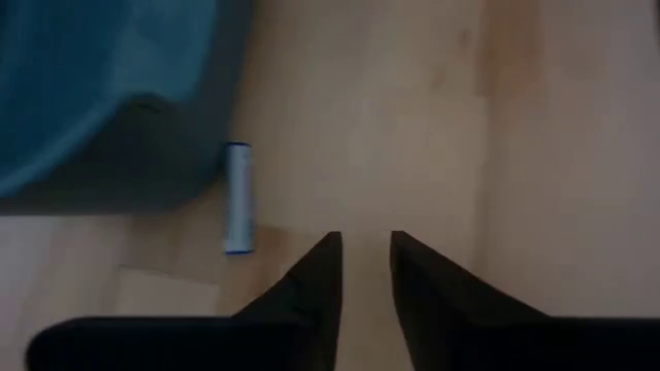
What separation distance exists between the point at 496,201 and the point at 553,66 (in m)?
0.06

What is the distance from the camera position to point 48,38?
15.3 centimetres

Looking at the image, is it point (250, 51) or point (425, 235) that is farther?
point (250, 51)

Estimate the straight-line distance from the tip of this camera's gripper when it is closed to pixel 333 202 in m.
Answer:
0.03

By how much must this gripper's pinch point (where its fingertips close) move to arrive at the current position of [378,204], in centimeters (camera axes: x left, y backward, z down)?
(-0.8, -2.0, -1.3)

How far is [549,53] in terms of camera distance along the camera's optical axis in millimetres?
137

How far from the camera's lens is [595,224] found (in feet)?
0.40

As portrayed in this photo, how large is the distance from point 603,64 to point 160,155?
0.17 metres

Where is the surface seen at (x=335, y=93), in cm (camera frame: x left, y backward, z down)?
(-0.1, -14.1, -4.0)

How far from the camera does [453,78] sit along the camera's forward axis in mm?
138

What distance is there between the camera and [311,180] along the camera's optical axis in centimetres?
13.4

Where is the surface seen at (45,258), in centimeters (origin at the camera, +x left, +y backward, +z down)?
(11.9, -13.7, 2.9)

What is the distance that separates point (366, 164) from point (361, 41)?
56 mm

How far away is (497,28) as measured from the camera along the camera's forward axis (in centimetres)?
14.1

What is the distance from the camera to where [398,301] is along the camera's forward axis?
9.4 cm

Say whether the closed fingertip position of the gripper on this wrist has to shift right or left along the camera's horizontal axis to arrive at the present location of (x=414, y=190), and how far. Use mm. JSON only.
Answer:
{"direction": "right", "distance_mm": 22}

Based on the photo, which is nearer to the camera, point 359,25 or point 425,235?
point 425,235

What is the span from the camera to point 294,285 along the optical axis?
6.8 cm

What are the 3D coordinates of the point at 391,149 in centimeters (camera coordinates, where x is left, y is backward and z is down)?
(-2.4, -13.4, -1.6)

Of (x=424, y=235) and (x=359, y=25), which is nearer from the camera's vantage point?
(x=424, y=235)

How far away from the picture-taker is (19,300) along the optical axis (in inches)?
5.28

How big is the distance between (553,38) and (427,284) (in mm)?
127

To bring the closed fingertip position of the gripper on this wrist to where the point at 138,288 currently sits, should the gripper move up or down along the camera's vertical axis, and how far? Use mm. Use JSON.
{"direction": "down", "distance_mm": 20}

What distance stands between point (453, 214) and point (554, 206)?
3.7 centimetres

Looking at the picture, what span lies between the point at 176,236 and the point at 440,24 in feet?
0.47
